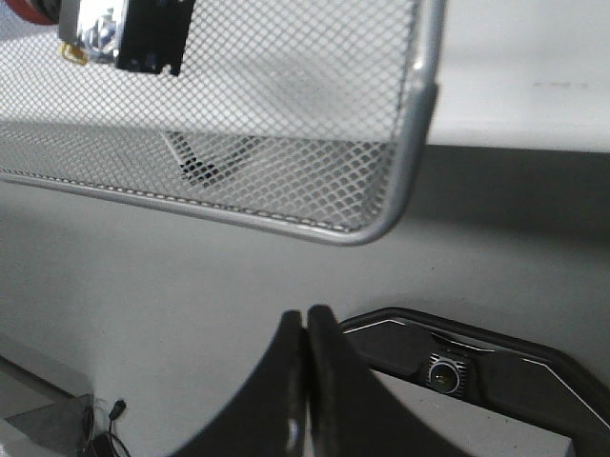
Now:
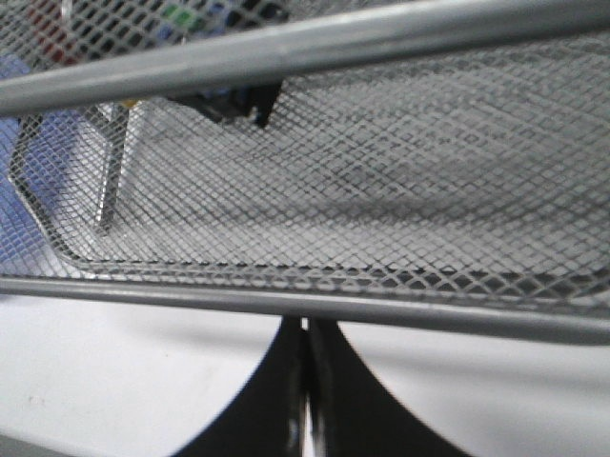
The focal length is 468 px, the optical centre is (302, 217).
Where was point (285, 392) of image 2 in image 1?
on the gripper
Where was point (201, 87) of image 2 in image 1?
moved
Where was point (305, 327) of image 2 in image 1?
on the gripper
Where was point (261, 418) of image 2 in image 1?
on the gripper
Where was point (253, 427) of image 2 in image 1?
on the gripper
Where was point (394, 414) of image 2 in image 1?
on the gripper
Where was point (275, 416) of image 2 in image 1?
on the gripper
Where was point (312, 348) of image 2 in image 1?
on the gripper
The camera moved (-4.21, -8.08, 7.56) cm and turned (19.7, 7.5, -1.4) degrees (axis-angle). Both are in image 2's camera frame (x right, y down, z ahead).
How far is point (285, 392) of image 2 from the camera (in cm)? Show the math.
Same point in image 1: it moves with the camera, so can't triangulate
Estimated depth ≈ 7.7 cm
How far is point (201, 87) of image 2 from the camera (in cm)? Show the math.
Same point in image 1: it moved, so can't triangulate
Estimated depth ≈ 7.8 cm
